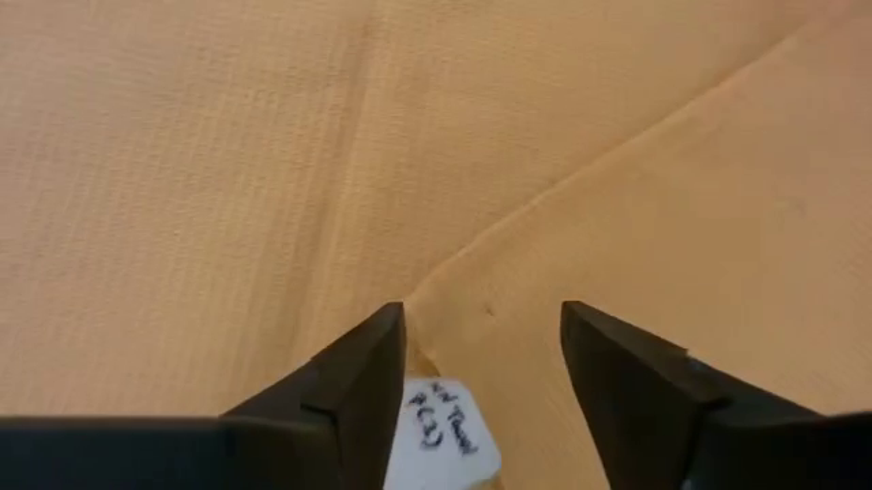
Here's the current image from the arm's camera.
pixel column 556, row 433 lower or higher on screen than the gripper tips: lower
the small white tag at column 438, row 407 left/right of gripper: left
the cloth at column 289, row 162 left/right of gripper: left
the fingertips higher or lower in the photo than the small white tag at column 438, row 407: higher
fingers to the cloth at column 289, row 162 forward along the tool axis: 2in
